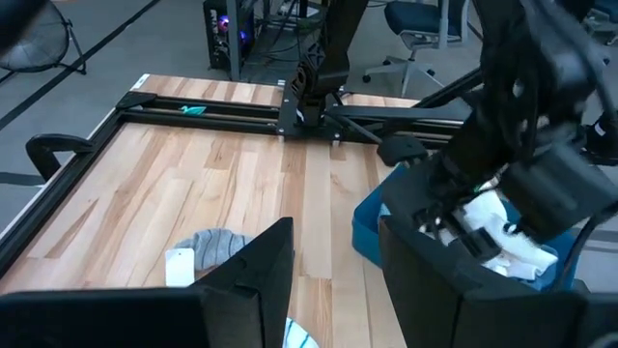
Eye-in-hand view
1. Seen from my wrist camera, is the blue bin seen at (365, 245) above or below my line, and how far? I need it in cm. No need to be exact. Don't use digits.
Down: eighteen centimetres.
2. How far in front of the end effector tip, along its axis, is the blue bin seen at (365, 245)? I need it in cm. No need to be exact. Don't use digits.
Twenty-seven centimetres.
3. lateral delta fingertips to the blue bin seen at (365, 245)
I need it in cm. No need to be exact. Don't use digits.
Right: six centimetres.
